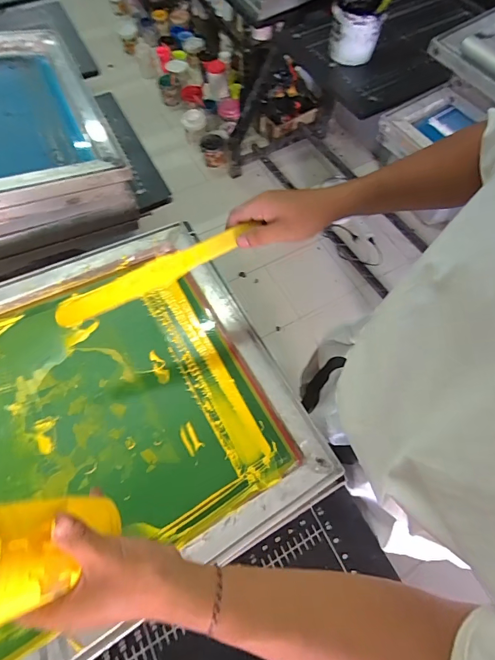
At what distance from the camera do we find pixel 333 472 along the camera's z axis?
48.5cm

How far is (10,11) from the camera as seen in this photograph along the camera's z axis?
3.357 ft

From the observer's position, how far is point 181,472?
486mm

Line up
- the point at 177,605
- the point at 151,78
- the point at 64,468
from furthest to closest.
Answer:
the point at 151,78 > the point at 64,468 > the point at 177,605

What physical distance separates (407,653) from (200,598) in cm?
16.3

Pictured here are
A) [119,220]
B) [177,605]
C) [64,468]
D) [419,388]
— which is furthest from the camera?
[119,220]

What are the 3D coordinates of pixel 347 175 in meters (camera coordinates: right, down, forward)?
(0.433, -0.673, 1.536)

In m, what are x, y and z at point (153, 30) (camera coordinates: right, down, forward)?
(-0.546, -1.739, 1.972)

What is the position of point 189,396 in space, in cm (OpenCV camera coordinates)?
(-8.1, 9.0, 52.5)

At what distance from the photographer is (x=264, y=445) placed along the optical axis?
51.2 cm

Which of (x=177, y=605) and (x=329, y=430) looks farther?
(x=329, y=430)

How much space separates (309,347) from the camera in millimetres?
1481

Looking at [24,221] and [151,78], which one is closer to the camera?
[24,221]

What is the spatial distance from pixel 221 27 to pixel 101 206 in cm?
172.5

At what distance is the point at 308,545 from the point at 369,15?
3.293ft

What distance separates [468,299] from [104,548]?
342 mm

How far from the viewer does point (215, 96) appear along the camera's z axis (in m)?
1.727

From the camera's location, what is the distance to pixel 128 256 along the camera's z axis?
0.581 metres

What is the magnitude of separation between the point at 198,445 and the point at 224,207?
1.491 metres

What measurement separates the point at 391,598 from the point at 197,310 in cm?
39.8

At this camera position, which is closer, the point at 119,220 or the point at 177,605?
the point at 177,605

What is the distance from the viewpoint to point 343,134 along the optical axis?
1730mm

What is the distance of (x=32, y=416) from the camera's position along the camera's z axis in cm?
48.8
